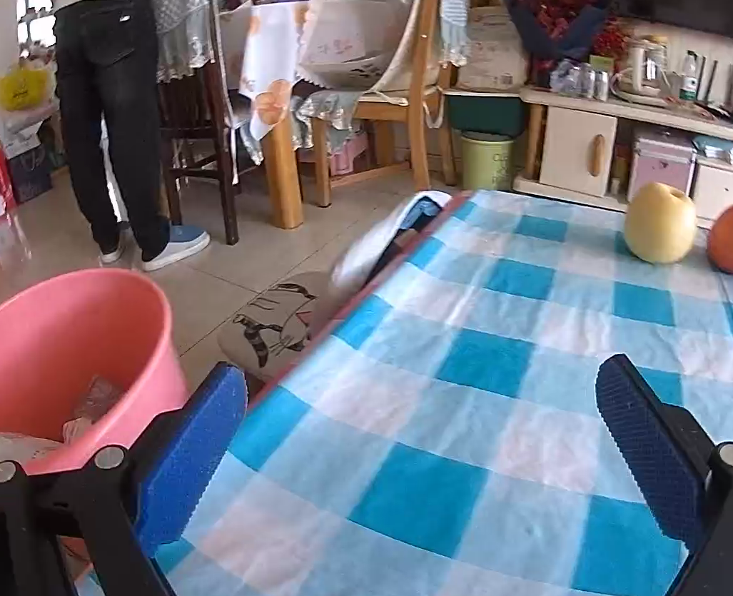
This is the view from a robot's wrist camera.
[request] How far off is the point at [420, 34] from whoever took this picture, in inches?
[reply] ~46.3 inches
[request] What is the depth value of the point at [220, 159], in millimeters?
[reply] ~1306 millimeters
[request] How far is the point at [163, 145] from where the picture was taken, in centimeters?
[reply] ~143.0 centimeters
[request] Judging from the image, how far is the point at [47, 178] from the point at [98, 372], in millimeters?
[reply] ~2913 millimeters
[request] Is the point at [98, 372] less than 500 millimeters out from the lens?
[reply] yes
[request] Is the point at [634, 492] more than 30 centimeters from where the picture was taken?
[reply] no
